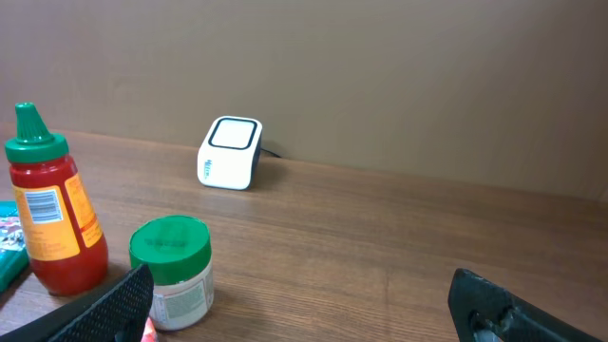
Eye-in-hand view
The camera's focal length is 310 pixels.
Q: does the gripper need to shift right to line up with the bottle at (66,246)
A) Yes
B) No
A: B
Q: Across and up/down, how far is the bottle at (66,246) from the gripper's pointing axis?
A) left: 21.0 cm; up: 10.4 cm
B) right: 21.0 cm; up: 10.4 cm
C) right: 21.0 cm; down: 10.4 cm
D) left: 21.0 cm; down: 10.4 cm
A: D
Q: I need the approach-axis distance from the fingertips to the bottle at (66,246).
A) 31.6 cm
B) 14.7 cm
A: B
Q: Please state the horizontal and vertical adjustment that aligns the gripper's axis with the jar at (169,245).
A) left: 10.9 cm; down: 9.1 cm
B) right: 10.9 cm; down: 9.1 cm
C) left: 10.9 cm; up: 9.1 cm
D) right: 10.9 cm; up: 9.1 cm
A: A
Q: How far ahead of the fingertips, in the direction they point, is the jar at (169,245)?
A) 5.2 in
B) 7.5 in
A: A
